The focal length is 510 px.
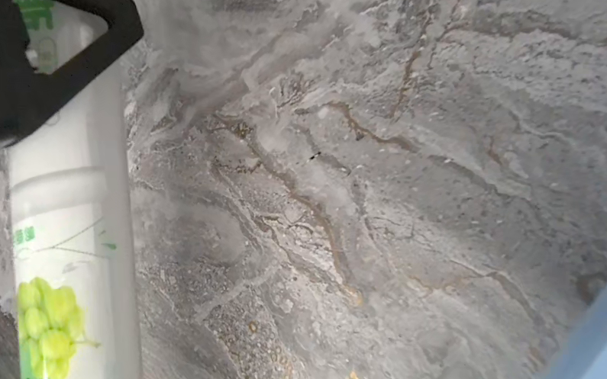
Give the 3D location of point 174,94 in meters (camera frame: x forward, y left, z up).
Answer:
(0.287, 0.075, 0.050)

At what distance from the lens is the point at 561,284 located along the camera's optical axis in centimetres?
20.2

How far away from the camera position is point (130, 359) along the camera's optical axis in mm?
180

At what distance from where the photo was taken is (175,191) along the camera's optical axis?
0.275m

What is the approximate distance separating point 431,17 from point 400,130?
0.047 m

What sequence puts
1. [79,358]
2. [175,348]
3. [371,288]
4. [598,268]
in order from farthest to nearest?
[175,348] > [371,288] > [598,268] > [79,358]

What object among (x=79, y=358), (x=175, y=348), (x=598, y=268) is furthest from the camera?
(x=175, y=348)

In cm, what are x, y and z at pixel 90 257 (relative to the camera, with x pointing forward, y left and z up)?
(17.3, 7.7, -2.3)

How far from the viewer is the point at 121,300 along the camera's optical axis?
0.586 ft

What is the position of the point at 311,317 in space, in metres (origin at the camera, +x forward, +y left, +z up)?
(0.235, -0.002, -0.055)

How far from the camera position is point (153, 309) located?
0.269 m

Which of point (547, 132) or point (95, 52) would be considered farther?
point (547, 132)

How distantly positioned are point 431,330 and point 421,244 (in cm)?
3.3

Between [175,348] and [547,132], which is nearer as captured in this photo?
[547,132]

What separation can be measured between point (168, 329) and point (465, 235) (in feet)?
0.496

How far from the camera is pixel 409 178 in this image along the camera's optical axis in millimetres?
229

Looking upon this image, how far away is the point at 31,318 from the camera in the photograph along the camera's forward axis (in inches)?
6.63

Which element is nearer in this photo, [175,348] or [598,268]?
[598,268]

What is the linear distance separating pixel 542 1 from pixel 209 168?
0.516 ft

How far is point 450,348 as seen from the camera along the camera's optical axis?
0.212m

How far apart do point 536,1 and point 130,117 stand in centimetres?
20.6

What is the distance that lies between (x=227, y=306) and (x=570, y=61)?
0.170m

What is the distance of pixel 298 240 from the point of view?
0.798 feet
